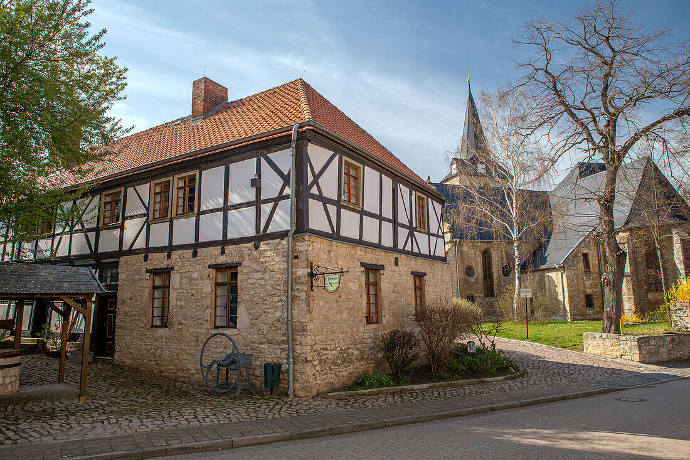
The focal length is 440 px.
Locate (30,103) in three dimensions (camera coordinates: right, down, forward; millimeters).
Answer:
(-7063, -2845, 9883)

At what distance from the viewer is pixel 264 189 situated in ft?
34.7

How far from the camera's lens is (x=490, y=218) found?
30.5 metres

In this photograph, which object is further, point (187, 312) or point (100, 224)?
point (100, 224)

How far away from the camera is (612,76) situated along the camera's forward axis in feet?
48.8

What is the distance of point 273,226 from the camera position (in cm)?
1023

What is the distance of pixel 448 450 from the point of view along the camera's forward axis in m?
5.86

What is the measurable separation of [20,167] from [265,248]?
6.26 m

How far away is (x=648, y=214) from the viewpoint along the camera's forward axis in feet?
52.7

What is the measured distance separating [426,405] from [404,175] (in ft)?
24.0

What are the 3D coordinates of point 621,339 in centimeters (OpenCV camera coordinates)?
(941, 372, 1498)

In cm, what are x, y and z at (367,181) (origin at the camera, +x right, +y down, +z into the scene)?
(62, -134, 1218)

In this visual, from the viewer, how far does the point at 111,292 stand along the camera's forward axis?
1330 cm

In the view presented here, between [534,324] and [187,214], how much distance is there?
71.7 feet

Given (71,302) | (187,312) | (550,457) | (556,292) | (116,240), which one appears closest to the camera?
(550,457)

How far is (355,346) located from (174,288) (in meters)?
5.06

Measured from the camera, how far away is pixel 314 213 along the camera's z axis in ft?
33.2

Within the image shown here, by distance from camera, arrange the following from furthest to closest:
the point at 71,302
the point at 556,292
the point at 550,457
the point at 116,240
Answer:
the point at 556,292, the point at 116,240, the point at 71,302, the point at 550,457

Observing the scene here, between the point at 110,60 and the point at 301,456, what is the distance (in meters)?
11.2

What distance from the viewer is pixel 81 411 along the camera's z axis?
791 cm

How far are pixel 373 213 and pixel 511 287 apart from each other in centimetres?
1958

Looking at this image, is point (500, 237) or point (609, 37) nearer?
point (609, 37)

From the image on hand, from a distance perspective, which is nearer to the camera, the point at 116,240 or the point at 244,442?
the point at 244,442
